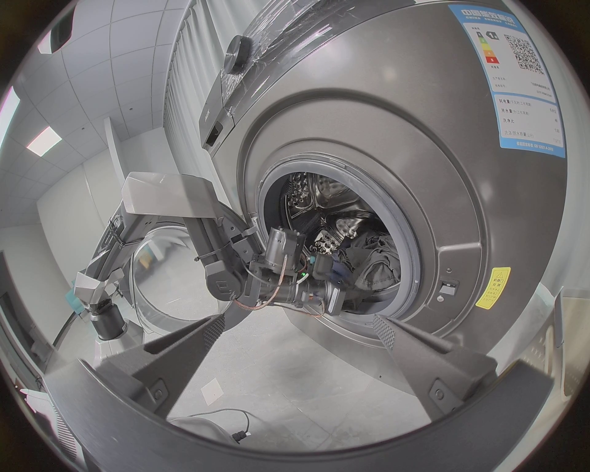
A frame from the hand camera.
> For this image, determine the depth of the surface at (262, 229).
About 37.7 cm.
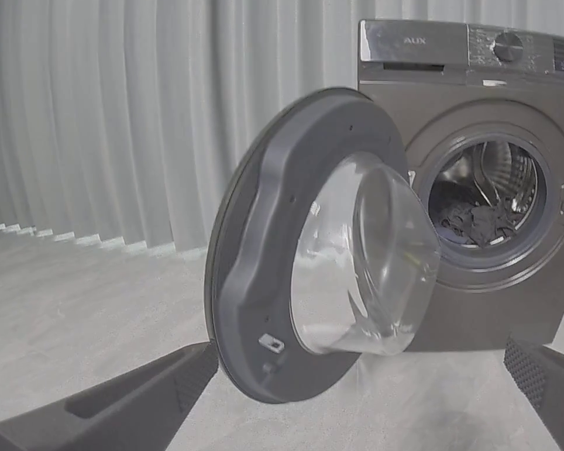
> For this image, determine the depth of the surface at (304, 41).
About 98.8 cm.
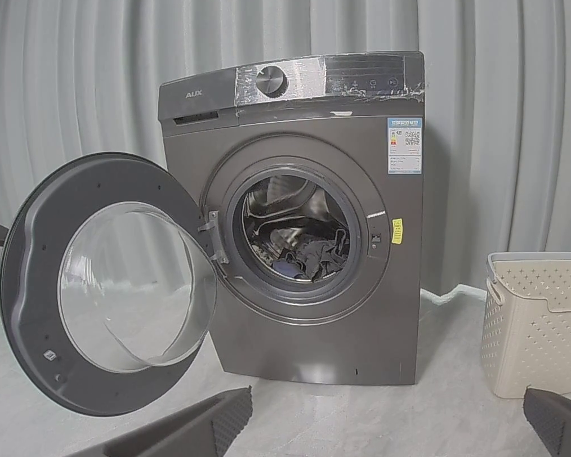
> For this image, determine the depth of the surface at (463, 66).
About 85.8 cm.
